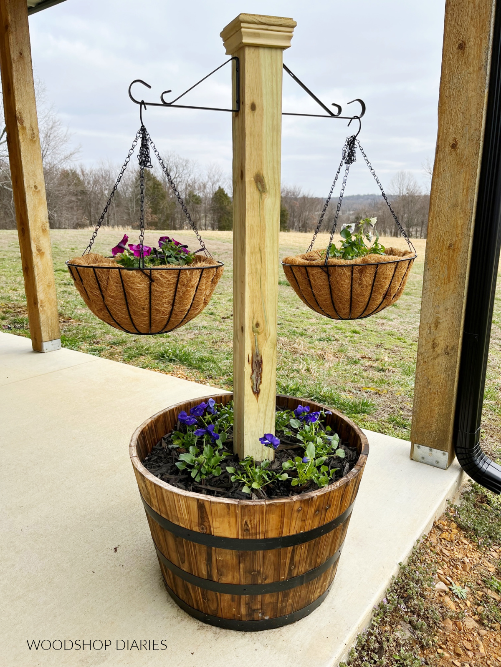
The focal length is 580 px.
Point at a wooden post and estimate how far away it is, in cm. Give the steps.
Location: (258, 224)
Endpoints: (254, 457), (261, 17)
Size in the image = √((261 − 254)² + (457 − 17)²) = 440 px
Physical size ≈ 93.3 cm
Depth = focal length × physical size ÷ size in the image = 580 × 93.3 ÷ 440 = 123.0 cm
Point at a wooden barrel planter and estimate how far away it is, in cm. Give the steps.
Location: (246, 536)
Endpoints: (148, 516), (338, 554)
Size in the image = √((338 − 148)² + (554 − 516)²) = 194 px
Physical size ≈ 39.5 cm
Depth = focal length × physical size ÷ size in the image = 580 × 39.5 ÷ 194 = 118.1 cm
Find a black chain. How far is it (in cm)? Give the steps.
Location: (143, 166)
Endpoints: (140, 127), (143, 263)
Size in the image = √((143 − 140)² + (263 − 127)²) = 136 px
Physical size ≈ 34.1 cm
Depth = focal length × physical size ÷ size in the image = 580 × 34.1 ÷ 136 = 145.4 cm
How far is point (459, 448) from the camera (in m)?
1.812
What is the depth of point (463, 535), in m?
1.626
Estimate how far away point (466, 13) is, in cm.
155.9
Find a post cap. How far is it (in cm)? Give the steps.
Location: (258, 32)
Endpoints: (221, 35), (294, 27)
Size in the image = √((294 − 221)² + (35 − 27)²) = 73 px
Physical size ≈ 14.7 cm
Depth = focal length × physical size ÷ size in the image = 580 × 14.7 ÷ 73 = 116.8 cm
